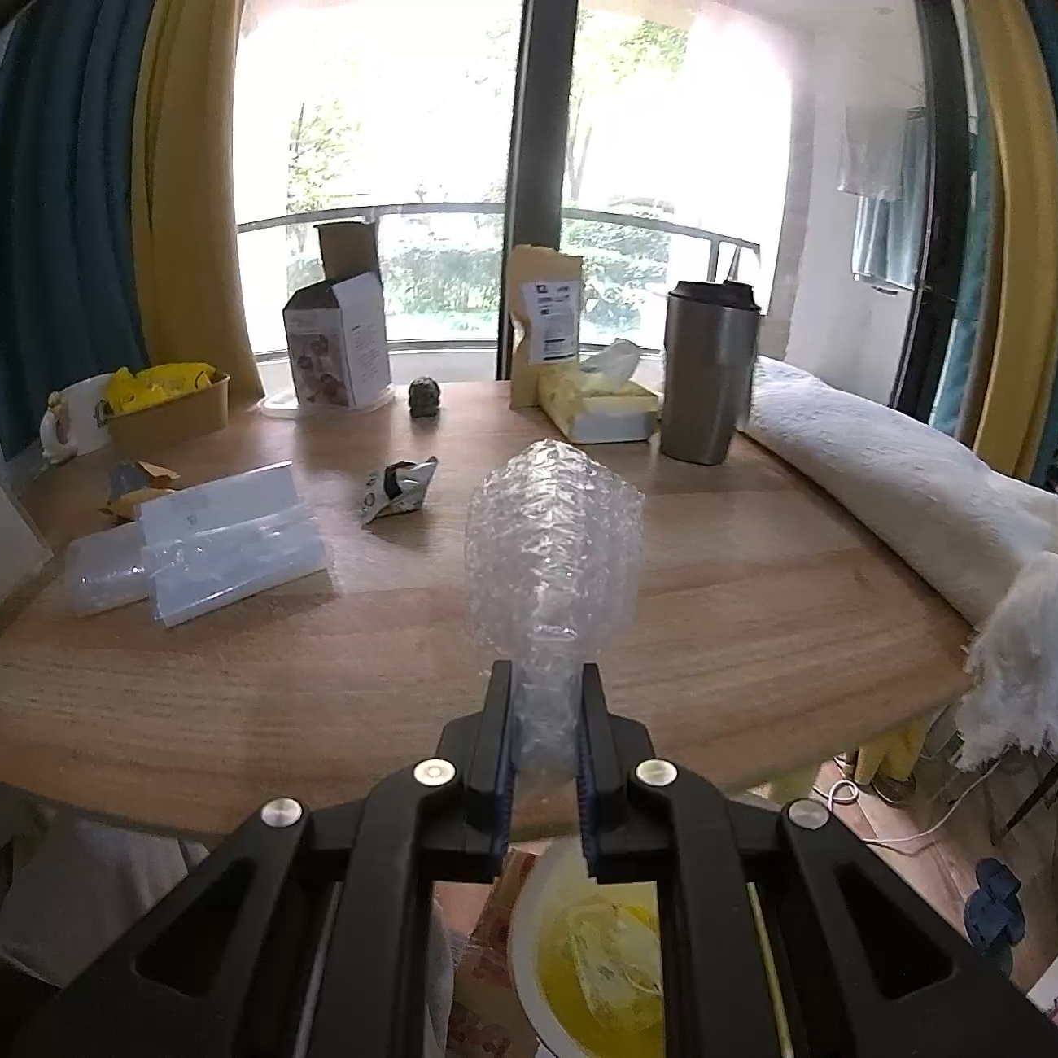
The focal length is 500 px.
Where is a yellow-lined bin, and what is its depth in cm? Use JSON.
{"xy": [526, 937], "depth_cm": 22.5}
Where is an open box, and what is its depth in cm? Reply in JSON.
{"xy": [335, 343], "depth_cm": 49.0}
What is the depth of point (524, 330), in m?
0.520
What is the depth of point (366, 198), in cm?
161.9
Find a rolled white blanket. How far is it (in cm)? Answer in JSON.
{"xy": [901, 489], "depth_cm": 30.5}
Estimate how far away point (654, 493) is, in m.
0.396
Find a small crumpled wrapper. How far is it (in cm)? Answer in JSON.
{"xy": [400, 489], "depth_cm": 32.9}
